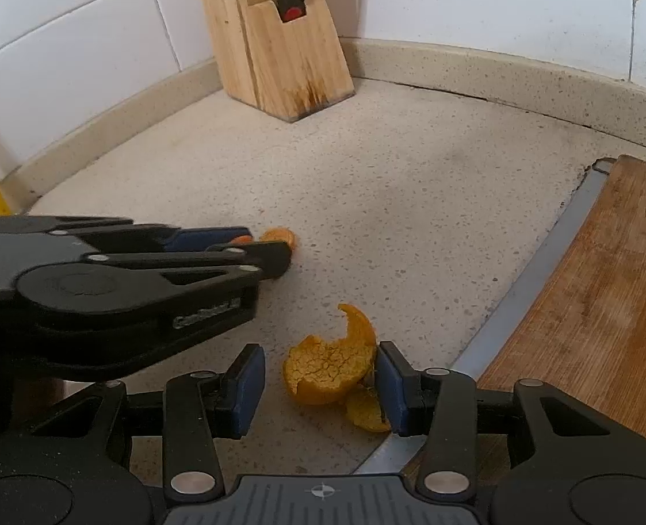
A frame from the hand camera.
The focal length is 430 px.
From the lens, the surface at (169,42) is about 43.6 cm away.
From the lens, the surface at (75,104) is about 39.3 cm away.
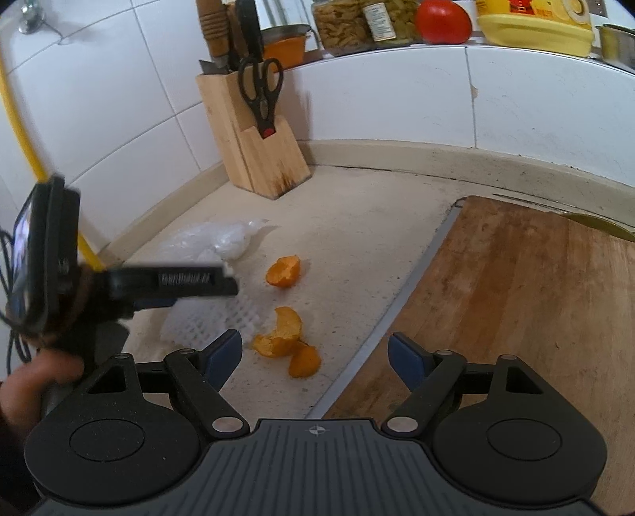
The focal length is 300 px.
From the lens, the surface at (185,226) is about 45.0 cm away.
From the lens, the surface at (99,198) is about 38.3 cm away.
